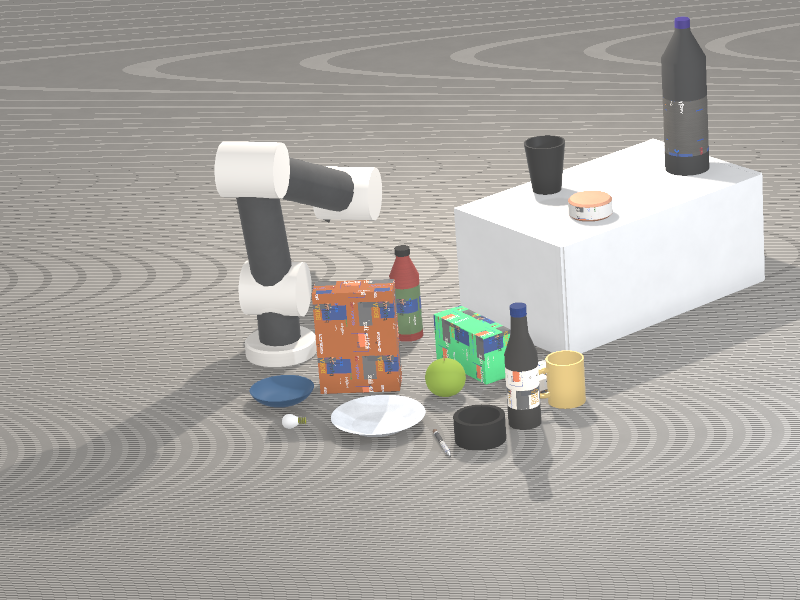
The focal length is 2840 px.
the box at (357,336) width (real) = 0.15 meters
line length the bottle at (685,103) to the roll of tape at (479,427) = 0.91 meters
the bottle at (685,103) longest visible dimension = 0.32 meters
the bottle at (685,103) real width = 0.08 meters
